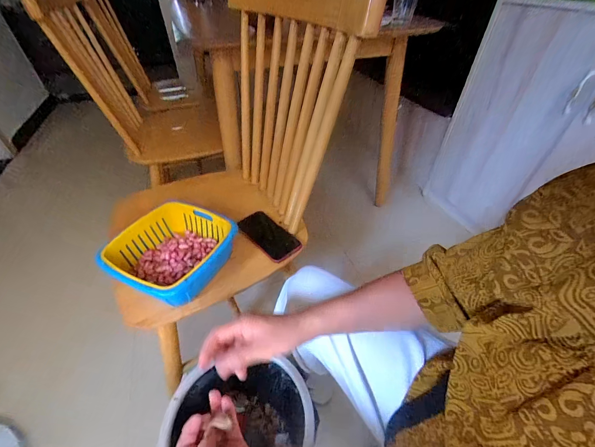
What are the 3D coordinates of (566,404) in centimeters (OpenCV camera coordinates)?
(17.0, 11.4, 17.3)

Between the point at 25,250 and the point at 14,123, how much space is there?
1330 millimetres

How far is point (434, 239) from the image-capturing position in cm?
147.1

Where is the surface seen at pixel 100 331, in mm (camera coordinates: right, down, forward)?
(-712, 389, 993)

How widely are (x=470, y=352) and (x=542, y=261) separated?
0.357 ft

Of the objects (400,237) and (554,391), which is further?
(400,237)

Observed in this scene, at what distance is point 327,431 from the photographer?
691mm

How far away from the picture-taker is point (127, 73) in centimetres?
120.9

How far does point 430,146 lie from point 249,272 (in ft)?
3.584

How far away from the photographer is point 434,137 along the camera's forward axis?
1.232 metres

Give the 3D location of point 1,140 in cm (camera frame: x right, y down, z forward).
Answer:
(-185.2, -51.7, 171.4)

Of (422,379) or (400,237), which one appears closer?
(422,379)

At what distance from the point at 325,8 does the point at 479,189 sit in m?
1.229

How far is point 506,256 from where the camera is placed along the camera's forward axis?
0.232m

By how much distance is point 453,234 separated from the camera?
144.8 cm

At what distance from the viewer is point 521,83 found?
84.7 centimetres

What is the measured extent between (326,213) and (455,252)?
1.134 m

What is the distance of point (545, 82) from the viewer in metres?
0.794

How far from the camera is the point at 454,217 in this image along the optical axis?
1408 millimetres

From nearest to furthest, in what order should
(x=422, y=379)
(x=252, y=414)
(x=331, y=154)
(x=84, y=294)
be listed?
(x=422, y=379) < (x=252, y=414) < (x=84, y=294) < (x=331, y=154)

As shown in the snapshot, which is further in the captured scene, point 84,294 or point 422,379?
point 84,294

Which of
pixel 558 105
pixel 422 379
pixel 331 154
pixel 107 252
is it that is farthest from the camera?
pixel 331 154

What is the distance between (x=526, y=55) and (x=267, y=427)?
1258 mm
